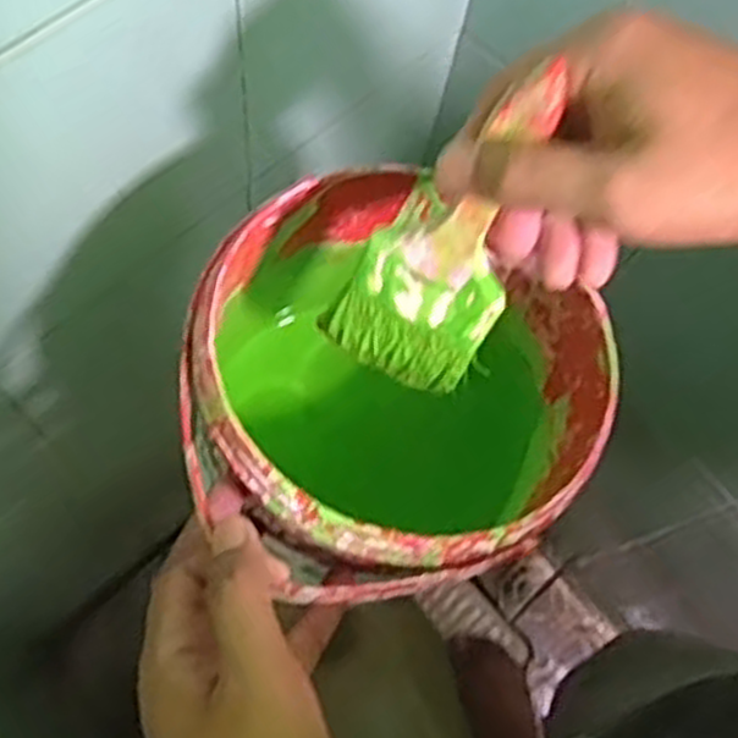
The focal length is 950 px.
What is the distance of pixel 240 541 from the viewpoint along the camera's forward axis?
36.0 cm

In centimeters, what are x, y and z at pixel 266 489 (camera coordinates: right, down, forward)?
(-4.0, 4.6, 38.5)

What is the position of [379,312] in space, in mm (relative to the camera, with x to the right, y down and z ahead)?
(4, -25, 399)

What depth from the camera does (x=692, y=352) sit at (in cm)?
81.9

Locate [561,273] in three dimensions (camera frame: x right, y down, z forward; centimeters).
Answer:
(7.0, -3.6, 34.7)

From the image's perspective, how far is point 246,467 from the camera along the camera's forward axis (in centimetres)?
39.0

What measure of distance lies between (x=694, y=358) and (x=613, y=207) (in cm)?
57.5

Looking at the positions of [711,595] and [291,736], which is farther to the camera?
[711,595]

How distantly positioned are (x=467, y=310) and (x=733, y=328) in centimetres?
48.1

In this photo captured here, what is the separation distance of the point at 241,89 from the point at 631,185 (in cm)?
29.9

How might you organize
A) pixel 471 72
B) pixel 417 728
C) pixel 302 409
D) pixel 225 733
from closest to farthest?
pixel 225 733 → pixel 302 409 → pixel 471 72 → pixel 417 728

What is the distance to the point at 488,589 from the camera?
1.440 meters

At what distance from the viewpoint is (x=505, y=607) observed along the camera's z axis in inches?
57.49

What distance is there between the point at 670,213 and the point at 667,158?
0.055ft

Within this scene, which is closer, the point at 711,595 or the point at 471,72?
the point at 471,72

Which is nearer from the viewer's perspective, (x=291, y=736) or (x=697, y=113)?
(x=697, y=113)

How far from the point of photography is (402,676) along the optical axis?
1.361 meters

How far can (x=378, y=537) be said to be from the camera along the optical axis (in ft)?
1.258

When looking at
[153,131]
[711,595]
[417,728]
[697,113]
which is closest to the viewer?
[697,113]

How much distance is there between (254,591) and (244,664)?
24mm

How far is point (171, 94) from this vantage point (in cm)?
48.5

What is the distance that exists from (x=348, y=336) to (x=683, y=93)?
19.2cm

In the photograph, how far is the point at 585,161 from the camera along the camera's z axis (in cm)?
28.2
